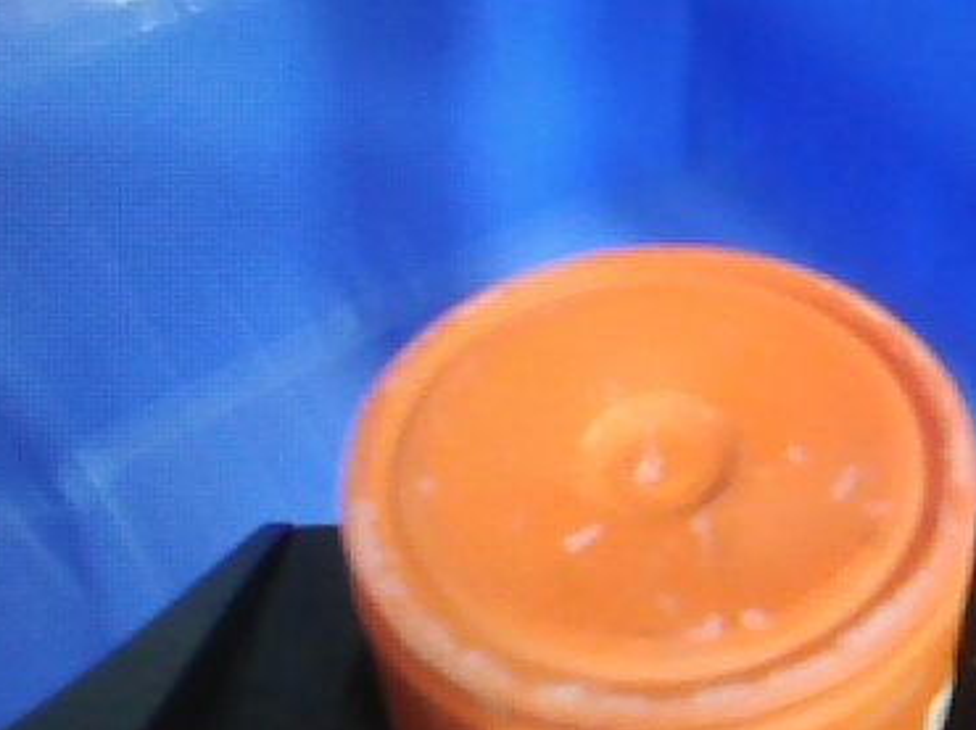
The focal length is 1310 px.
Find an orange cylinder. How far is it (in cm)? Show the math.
Location: (666, 483)
Endpoints: (354, 586), (966, 586)
Size in the image = 966 − 354 = 612 px
Real size ≈ 4.1 cm
Distance from the camera = focal length × real size ÷ size in the image = 1310 × 4.1 ÷ 612 = 8.8 cm
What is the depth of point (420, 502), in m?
0.092
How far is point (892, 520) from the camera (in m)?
0.088
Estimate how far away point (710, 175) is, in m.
0.542
